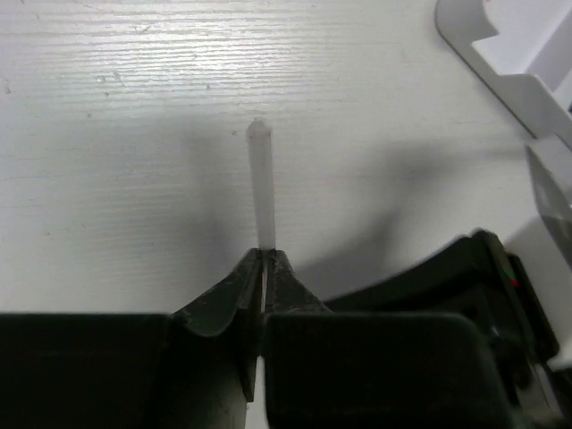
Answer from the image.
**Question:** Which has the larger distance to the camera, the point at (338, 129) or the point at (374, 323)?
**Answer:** The point at (338, 129).

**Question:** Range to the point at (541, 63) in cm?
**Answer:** About 22.8 cm.

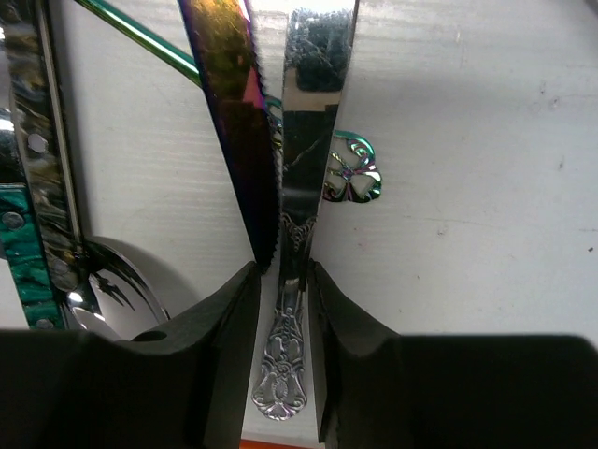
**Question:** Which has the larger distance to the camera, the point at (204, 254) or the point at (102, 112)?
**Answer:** The point at (204, 254).

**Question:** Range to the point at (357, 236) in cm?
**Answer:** About 14.5 cm.

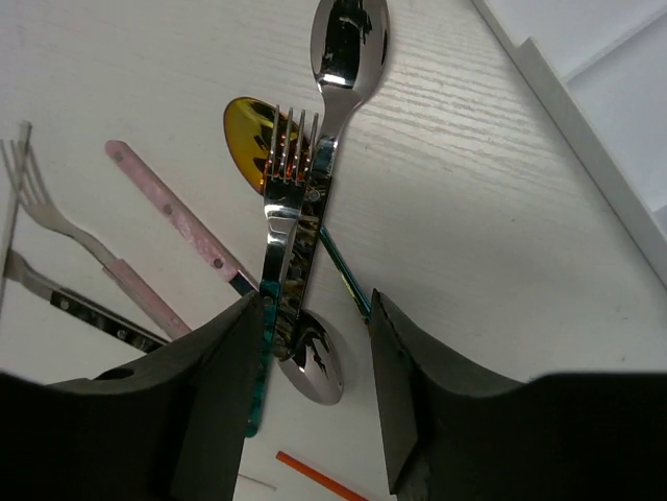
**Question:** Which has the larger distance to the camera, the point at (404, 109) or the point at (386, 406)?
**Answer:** The point at (404, 109).

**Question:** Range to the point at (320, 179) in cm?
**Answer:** About 22.4 cm.

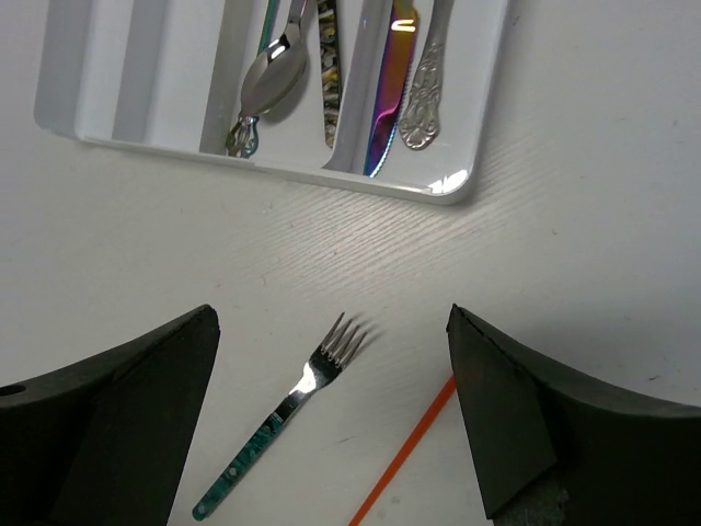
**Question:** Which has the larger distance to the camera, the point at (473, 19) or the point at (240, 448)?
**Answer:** The point at (240, 448).

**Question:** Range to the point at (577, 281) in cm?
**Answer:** About 26.0 cm.

